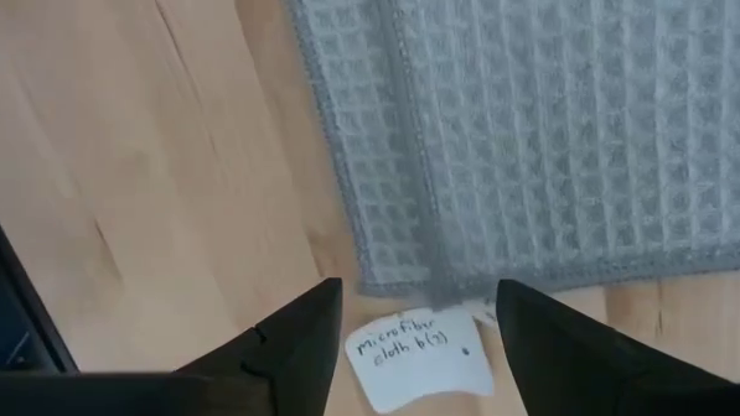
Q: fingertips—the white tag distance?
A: That's about 2.1 inches.
